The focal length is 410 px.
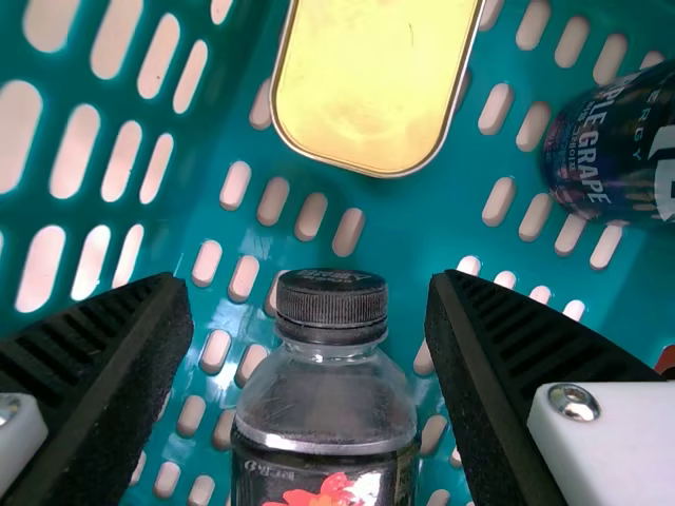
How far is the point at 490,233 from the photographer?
182 millimetres

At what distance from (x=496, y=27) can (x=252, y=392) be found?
173mm

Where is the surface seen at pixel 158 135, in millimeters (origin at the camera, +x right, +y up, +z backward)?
(-60, 37, -137)

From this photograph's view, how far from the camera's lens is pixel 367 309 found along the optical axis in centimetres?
13.2

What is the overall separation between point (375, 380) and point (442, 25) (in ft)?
0.37

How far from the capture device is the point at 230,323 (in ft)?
0.62

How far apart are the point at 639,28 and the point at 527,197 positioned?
0.266 feet

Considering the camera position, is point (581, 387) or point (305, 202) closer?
point (581, 387)

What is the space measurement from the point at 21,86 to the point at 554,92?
18.4cm

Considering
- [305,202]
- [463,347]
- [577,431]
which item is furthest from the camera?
[305,202]

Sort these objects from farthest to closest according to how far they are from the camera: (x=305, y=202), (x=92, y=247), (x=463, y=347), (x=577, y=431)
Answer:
(x=305, y=202) → (x=92, y=247) → (x=463, y=347) → (x=577, y=431)

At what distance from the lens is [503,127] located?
17.6 cm

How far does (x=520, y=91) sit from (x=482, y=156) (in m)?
0.03

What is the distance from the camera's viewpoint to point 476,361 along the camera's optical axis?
0.09 m

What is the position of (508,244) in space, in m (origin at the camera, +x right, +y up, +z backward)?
(0.076, 0.001, -0.182)

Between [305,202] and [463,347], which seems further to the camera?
[305,202]

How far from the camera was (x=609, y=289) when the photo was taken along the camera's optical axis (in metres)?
0.19

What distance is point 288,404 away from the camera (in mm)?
130

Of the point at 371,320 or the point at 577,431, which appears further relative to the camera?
the point at 371,320

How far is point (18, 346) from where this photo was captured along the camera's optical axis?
3.23 inches

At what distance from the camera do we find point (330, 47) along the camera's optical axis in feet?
0.40

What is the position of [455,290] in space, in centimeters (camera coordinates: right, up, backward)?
(3.1, -1.2, -11.0)

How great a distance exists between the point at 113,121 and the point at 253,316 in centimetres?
10.3
